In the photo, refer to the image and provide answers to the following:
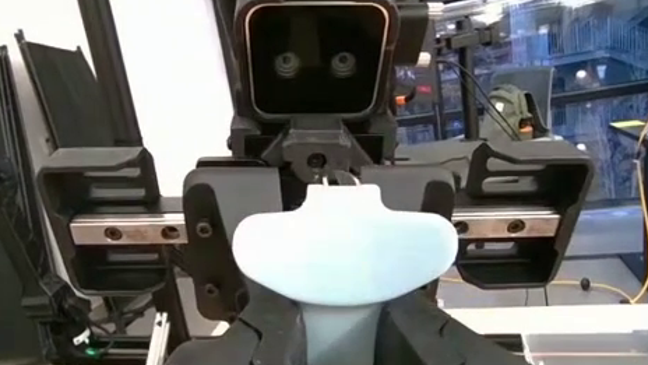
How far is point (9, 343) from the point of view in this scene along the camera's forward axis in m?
2.25

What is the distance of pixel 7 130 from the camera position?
219.5 centimetres

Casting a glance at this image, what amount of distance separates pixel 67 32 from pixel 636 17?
3.85 metres

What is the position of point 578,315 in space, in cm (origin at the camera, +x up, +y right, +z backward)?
(-20.8, 39.7, -72.2)

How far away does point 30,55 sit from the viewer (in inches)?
101.21

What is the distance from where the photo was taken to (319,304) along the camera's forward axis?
8.0 cm

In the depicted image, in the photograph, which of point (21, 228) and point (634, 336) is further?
point (21, 228)

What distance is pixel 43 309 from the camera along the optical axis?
783mm

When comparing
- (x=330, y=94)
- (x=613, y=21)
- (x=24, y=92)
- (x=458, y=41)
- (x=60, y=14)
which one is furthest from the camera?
(x=613, y=21)

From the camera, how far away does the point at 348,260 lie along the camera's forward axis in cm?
8.0

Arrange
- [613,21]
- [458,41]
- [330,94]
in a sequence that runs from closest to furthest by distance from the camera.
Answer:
[330,94] → [458,41] → [613,21]

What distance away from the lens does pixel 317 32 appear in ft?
0.47

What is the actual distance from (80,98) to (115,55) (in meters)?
2.76

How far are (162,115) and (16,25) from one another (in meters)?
1.11

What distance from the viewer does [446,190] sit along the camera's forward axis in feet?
0.46

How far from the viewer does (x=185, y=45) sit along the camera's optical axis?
3.58 metres

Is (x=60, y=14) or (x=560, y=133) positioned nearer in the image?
(x=60, y=14)

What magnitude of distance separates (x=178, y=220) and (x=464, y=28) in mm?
1457

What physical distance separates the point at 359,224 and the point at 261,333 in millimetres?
26

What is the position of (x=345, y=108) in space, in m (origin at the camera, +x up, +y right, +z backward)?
(0.026, 0.007, -0.163)

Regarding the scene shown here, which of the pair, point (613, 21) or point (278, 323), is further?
point (613, 21)

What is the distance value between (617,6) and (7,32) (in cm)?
404.3

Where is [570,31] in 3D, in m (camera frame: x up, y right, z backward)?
(1.092, 1.782, -3.432)
